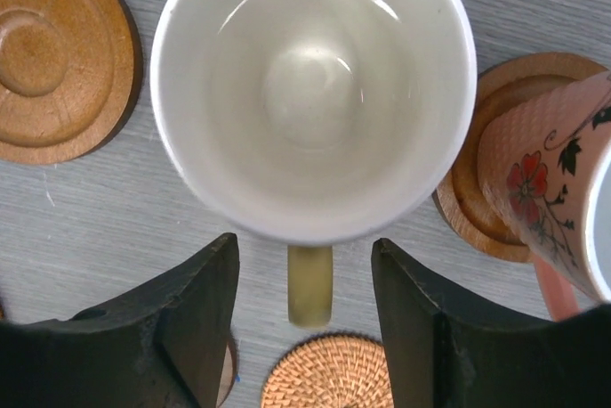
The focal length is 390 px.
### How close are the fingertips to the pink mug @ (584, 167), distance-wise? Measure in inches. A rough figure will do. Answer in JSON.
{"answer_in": 4}

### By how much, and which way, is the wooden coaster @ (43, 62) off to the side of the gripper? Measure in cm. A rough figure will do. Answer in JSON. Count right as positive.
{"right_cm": -13}

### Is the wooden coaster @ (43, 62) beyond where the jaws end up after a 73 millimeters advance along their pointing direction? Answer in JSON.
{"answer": true}

